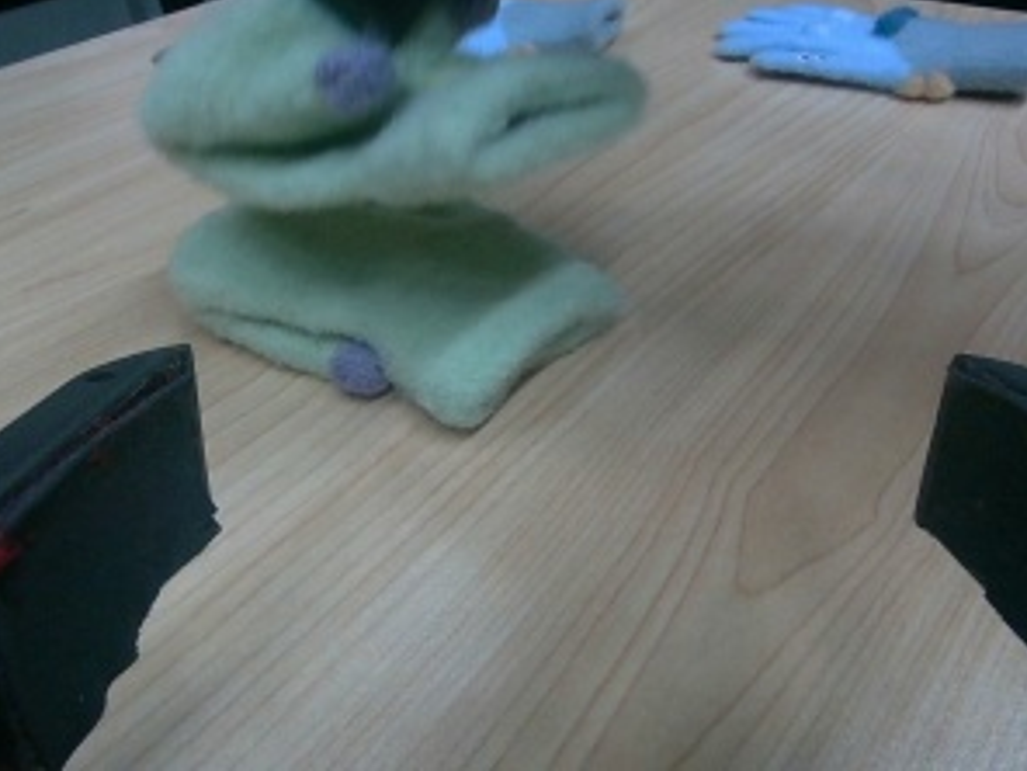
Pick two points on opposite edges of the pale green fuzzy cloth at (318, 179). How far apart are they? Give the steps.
Physical size ≈ 10.7 cm
Edge pixels: (146, 129), (569, 254)
Size in pixels = √((569 - 146)² + (254 - 129)²) = 441 px
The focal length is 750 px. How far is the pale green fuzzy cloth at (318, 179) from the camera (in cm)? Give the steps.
Depth = focal length · physical size / size in pixels = 750 · 10.7 / 441 = 18.2 cm
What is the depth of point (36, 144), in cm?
33.2
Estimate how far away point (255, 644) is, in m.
0.138
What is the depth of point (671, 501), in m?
0.156
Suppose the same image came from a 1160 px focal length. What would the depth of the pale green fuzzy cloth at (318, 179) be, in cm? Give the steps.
Depth = focal length · physical size / size in pixels = 1160 · 10.7 / 441 = 28.1 cm
